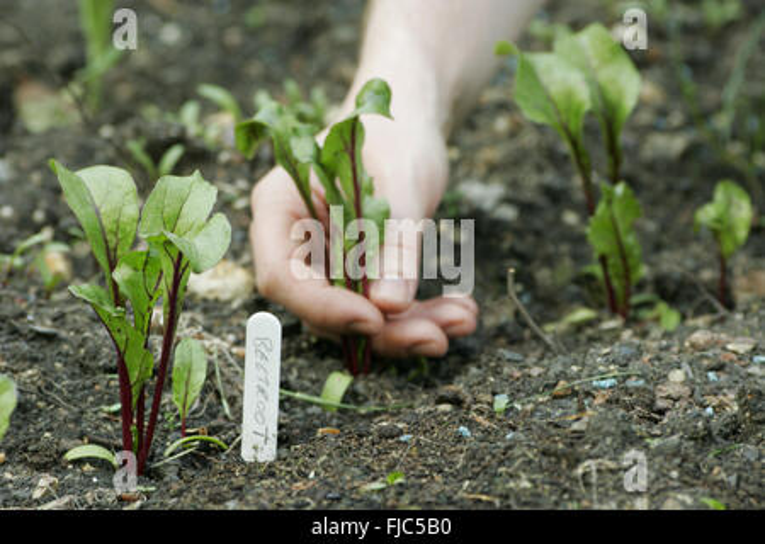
Tip to tip, the plant stem at x=162, y=362 measures about 100 mm.
As the crow flies, the green leaf at x=102, y=209 to the plant label at x=260, y=388 is 109 mm.
The longest measurement of the green leaf at x=102, y=209 is around 52 mm.
The estimated length of the pebble at x=223, y=283 is 38 mm.
distance from the plant stem at x=162, y=362 to the pebble at x=223, y=283 is roughly 190 mm
